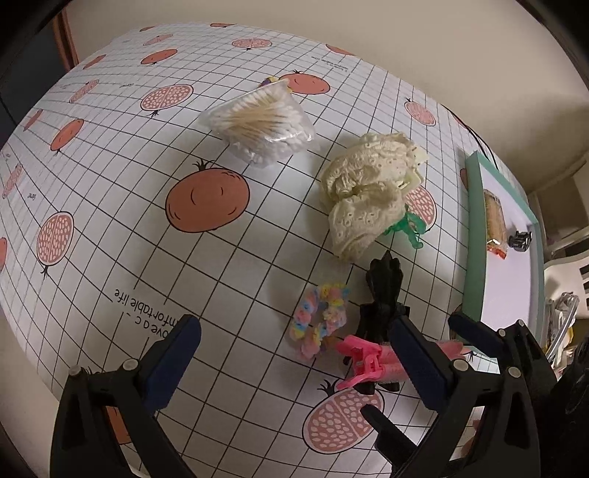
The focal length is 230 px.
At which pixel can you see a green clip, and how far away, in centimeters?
(405, 227), 17.9 centimeters

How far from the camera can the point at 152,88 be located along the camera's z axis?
20.4 centimetres

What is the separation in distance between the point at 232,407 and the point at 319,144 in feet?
0.806

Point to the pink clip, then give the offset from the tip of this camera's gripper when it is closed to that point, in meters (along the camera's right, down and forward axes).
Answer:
[364, 362], offset (0.042, 0.029, -0.014)

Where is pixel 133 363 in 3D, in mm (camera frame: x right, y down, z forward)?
(-59, 41, 60)

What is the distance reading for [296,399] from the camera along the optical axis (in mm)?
140

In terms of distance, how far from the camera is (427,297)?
0.183 meters

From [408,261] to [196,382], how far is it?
203 millimetres

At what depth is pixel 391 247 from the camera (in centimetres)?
19.0

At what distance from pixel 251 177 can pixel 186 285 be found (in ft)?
0.339

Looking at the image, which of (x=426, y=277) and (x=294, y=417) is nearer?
(x=294, y=417)

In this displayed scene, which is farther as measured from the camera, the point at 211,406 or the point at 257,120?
the point at 257,120

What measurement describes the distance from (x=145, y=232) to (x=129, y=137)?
0.428ft

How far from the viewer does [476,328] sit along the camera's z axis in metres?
0.121

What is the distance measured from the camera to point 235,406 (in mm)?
131

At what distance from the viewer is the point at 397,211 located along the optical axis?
132 millimetres

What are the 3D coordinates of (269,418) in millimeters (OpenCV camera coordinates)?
(-18, 121, 132)

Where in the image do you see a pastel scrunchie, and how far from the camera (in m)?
(318,320), 0.129 m

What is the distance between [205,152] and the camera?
185 millimetres
